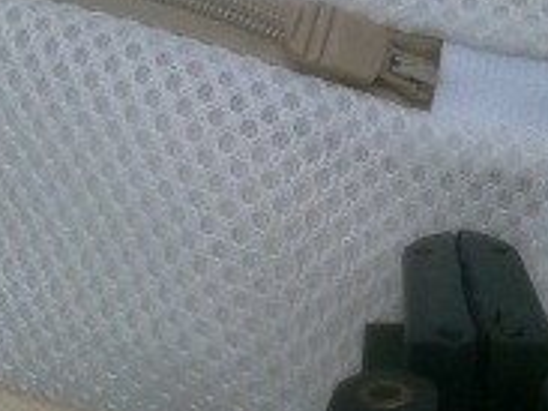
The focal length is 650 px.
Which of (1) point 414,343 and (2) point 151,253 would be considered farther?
(2) point 151,253

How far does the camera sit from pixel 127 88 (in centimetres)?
11.2

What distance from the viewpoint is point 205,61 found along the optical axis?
11.0 centimetres

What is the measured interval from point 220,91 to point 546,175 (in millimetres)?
53

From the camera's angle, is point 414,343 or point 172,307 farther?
point 172,307

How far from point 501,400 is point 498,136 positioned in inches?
1.73

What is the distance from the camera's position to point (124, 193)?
111mm

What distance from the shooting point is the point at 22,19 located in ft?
0.39

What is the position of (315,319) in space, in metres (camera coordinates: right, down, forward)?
(0.007, 0.018, 0.103)

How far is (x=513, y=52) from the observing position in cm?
10.6

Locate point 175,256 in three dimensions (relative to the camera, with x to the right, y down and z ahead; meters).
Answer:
(-0.015, 0.008, 0.108)

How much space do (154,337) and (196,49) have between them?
4.6 centimetres

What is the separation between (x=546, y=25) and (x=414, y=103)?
33 millimetres

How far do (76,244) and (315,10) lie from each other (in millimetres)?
54

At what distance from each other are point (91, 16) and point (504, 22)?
68mm

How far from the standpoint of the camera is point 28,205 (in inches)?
4.61

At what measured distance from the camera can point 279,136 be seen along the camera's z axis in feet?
0.35

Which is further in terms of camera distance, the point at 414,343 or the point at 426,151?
the point at 426,151

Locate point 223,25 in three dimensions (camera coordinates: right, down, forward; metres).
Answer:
(-0.008, -0.029, 0.110)

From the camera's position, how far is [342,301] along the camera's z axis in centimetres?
10.2

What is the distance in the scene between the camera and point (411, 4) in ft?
0.34
